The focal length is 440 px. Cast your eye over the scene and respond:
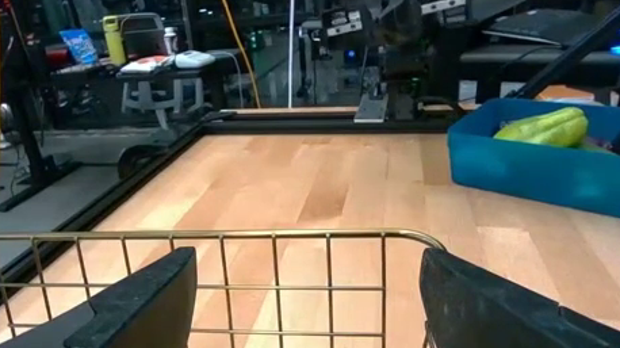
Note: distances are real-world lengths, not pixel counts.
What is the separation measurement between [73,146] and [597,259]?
333.2 cm

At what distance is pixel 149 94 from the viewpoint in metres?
2.785

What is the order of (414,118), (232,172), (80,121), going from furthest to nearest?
(80,121) → (414,118) → (232,172)

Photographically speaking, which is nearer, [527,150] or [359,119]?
[527,150]

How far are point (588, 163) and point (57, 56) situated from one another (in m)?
2.312

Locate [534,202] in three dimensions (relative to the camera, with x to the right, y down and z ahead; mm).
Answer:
(251, 33, 515)

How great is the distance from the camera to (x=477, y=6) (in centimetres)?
123.2

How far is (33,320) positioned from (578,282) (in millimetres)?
466

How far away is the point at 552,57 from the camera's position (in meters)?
1.001

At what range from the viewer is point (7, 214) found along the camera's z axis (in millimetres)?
2225

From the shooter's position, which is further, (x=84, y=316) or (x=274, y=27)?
(x=274, y=27)

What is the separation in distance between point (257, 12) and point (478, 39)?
2.049 metres

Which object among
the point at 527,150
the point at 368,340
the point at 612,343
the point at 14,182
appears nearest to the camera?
the point at 612,343

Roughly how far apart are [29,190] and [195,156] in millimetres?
2242

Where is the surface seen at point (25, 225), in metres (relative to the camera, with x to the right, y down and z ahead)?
(-1.458, 0.262, 2.105)

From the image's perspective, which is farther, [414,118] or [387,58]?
[414,118]

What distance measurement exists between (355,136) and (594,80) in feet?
1.838

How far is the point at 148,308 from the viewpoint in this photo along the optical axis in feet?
0.233

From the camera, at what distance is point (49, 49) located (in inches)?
82.34

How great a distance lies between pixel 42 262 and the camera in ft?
1.439

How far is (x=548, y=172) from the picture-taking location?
508 millimetres

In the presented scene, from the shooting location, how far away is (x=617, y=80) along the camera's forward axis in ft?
3.068

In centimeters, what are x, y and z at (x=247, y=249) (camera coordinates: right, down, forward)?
(-6.6, 7.9, 44.9)
